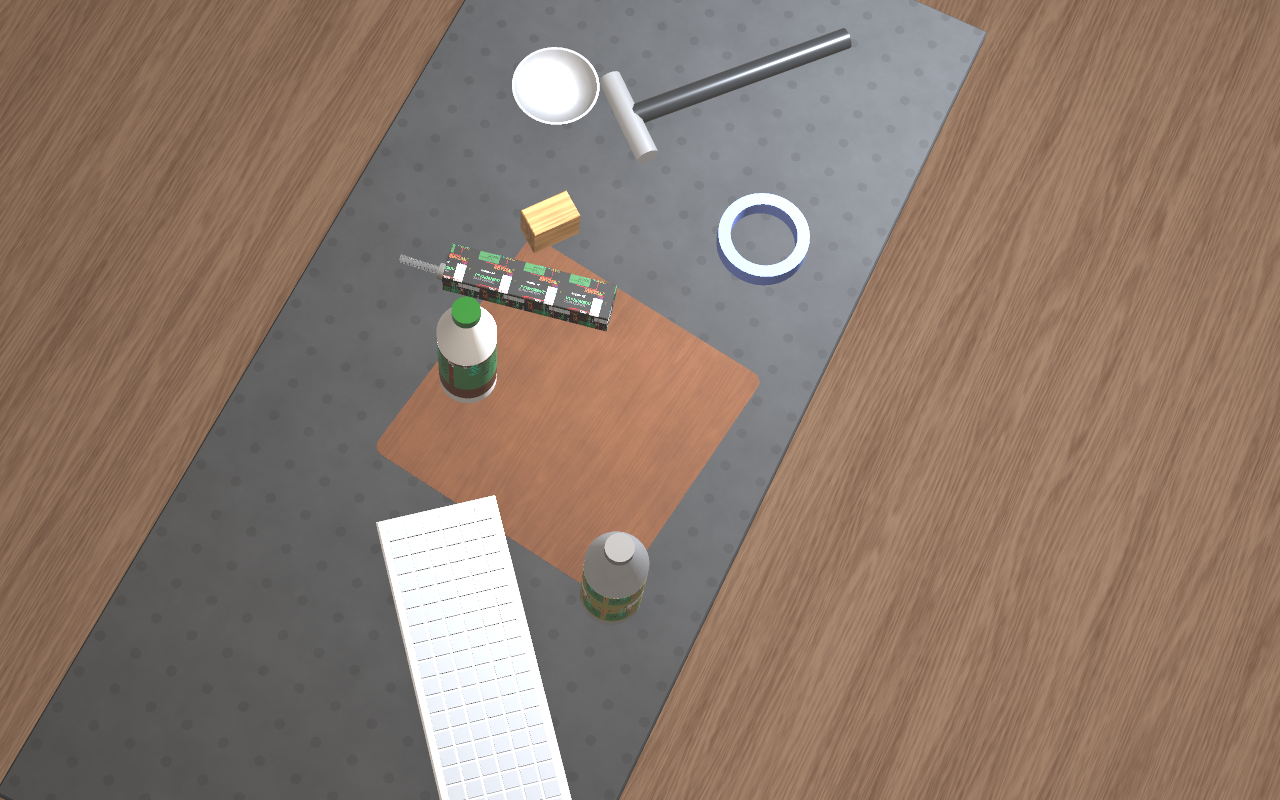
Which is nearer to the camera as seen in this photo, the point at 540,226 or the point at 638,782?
the point at 540,226

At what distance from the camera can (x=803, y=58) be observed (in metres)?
2.533

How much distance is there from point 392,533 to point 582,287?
1.131 ft

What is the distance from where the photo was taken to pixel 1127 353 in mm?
3340

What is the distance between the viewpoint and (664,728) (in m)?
3.088

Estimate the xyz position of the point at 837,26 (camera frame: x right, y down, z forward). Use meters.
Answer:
(0.234, -0.443, 2.575)

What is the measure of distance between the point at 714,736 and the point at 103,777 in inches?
43.24

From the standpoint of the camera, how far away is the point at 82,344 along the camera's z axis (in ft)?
10.622

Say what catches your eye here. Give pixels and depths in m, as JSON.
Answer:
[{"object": "box", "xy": [529, 287], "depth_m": 2.391}]

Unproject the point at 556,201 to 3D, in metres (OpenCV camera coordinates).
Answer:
(-0.093, -0.221, 2.417)

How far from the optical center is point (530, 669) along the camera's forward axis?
2.262 metres

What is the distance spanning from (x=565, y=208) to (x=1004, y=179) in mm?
1221

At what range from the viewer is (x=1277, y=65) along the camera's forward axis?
3539mm

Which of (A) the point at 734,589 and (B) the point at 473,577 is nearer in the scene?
(B) the point at 473,577

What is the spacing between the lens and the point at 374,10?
11.383 ft

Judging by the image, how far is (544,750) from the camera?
2230mm

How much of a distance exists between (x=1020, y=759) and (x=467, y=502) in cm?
114.2

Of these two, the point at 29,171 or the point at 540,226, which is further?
the point at 29,171
